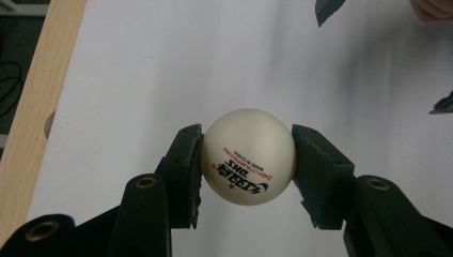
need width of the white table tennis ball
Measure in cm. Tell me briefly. 3.4 centimetres
